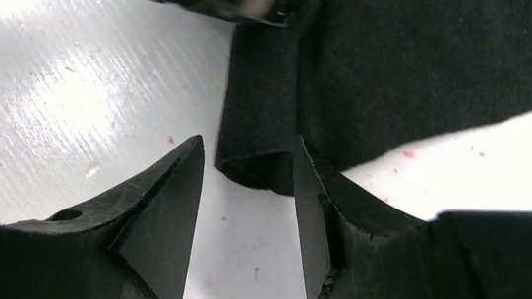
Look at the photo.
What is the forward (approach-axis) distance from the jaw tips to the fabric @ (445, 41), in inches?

About 2.6 inches along the axis.

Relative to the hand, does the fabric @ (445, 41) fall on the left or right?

The answer is right.

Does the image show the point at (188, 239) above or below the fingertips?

In the image, the point at (188, 239) is below the fingertips.

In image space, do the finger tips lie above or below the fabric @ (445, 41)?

In the image, the finger tips are below the fabric @ (445, 41).

